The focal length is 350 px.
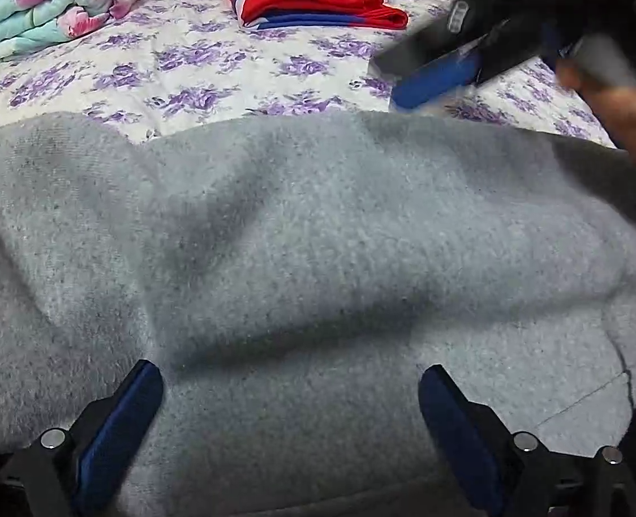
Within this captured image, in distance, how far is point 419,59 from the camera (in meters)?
0.173

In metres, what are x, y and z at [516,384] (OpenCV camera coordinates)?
(0.084, 0.050, 0.121)

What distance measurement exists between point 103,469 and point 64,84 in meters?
0.316

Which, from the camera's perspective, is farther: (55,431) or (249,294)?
(249,294)

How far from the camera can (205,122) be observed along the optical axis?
0.208 meters

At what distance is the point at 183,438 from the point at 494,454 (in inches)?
3.50

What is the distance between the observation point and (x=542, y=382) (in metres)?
0.122

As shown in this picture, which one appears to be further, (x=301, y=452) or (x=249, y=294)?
(x=249, y=294)

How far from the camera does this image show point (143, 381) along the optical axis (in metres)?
0.087

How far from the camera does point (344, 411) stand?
10.5 cm

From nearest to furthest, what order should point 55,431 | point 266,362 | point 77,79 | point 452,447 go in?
point 55,431
point 452,447
point 266,362
point 77,79

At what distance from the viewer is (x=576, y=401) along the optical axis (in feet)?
0.391

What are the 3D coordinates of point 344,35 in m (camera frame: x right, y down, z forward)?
(0.035, -0.258, 0.343)

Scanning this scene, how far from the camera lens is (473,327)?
13.1 cm

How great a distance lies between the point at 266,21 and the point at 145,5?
222 mm

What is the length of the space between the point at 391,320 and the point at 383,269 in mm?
19

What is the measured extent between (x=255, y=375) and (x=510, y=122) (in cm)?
30.1

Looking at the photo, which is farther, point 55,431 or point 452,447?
point 452,447

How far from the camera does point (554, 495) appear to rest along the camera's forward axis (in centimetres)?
4.7

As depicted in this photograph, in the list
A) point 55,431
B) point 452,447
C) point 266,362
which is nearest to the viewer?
point 55,431

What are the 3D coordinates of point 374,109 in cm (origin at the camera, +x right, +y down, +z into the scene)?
(4.4, -11.2, 24.4)

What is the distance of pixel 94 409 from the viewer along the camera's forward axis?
7.1cm
